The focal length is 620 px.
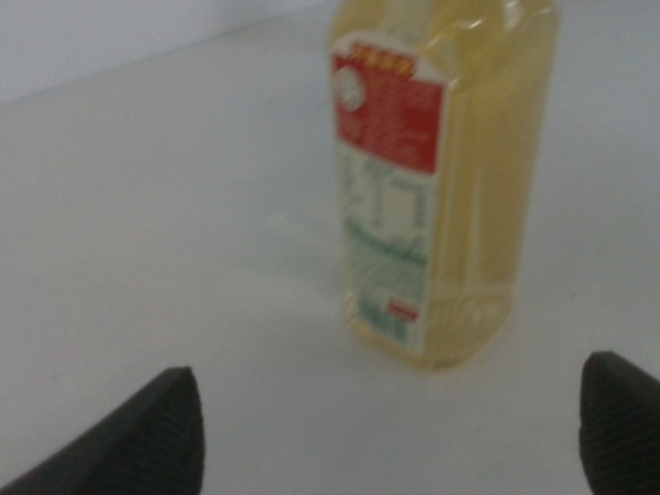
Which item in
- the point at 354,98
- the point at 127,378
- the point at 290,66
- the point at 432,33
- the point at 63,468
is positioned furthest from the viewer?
the point at 290,66

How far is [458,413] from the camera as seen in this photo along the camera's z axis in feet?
0.74

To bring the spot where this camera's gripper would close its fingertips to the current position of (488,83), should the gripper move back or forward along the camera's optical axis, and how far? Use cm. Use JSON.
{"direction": "forward", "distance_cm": 4.9}

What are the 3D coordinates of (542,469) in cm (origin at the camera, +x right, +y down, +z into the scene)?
(7.0, 7.4, 20.3)

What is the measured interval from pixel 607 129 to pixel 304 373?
0.26m

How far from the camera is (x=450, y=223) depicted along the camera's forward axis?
194 mm

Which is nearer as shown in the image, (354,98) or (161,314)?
(354,98)

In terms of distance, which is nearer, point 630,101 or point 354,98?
point 354,98

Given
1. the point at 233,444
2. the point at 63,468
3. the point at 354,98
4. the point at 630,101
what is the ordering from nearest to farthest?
the point at 63,468
the point at 354,98
the point at 233,444
the point at 630,101

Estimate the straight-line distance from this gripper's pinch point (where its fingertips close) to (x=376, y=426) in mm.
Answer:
110

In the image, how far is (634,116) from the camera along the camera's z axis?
395 millimetres

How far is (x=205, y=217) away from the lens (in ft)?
1.12

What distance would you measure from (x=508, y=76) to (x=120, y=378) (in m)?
0.18

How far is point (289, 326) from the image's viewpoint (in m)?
0.27

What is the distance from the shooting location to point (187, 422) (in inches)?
4.44

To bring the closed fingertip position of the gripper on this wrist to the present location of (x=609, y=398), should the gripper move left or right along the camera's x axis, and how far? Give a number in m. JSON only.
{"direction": "right", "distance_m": 0.034}

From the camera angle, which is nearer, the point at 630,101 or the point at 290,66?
the point at 630,101

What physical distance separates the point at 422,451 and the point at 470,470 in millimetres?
17

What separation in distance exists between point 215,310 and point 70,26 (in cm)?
31.6

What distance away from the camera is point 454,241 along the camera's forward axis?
0.20m

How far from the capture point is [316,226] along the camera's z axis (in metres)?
0.33

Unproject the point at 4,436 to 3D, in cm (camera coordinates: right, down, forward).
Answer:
(-11.7, 6.8, 23.5)

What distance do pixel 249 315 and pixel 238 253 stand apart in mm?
47

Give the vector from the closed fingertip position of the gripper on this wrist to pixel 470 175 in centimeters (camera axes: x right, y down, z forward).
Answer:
(3.0, -5.2, 6.5)

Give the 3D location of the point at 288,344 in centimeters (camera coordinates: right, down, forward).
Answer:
(-1.7, 4.0, 26.1)

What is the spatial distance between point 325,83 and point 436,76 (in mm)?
331

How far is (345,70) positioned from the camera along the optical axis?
182 millimetres
